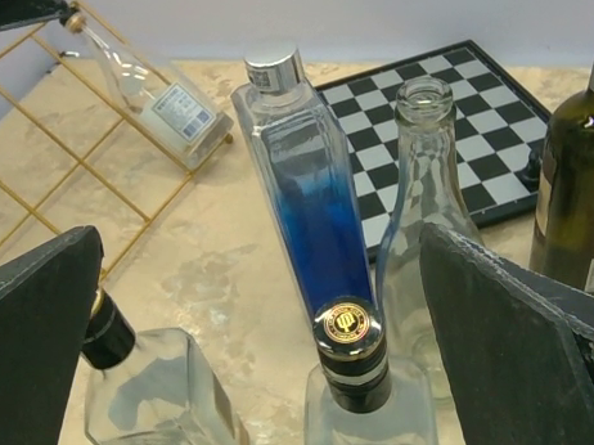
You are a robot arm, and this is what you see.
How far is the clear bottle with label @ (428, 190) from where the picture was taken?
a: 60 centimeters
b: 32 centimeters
b
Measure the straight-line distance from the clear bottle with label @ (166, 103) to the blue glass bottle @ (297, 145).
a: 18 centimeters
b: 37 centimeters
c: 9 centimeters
b
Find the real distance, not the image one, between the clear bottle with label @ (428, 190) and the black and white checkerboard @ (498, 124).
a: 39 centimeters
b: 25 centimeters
a
